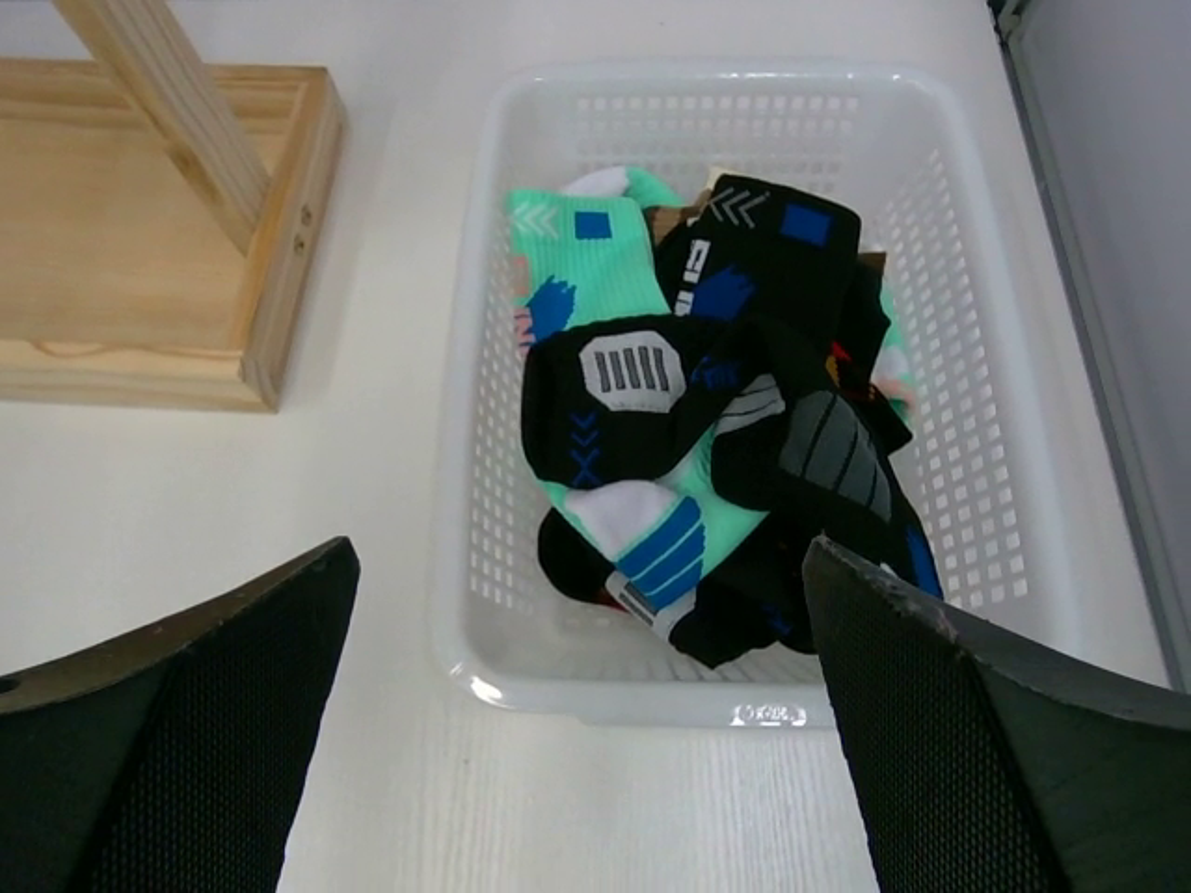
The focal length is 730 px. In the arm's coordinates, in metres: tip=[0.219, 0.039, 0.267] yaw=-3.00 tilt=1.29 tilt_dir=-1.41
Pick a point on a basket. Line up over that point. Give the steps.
Basket: at (875, 140)
Spot straight below the gripper: (598, 690)
Gap right in the picture ≈ 0.164 m
Gap up in the picture ≈ 0.302 m
Picture right, in the arm's axes = (cos(yaw), sin(yaw)) = (cos(-3.00), sin(-3.00)) = (-0.990, -0.141)
Picture up, in the arm's axes = (-sin(yaw), cos(yaw)) = (0.141, -0.990)
Move = gap right · picture right + gap up · picture up = 0.164 · (-0.990, -0.141) + 0.302 · (0.141, -0.990) = (-0.120, -0.322) m
New position = tip + move = (0.219, 0.039) + (-0.120, -0.322) = (0.099, -0.283) m
Distance to move = √((-0.120)² + (-0.322)²) = 0.344 m
Lined up before the move (within 0.02 m)? 0.344 ≥ 0.02, so no
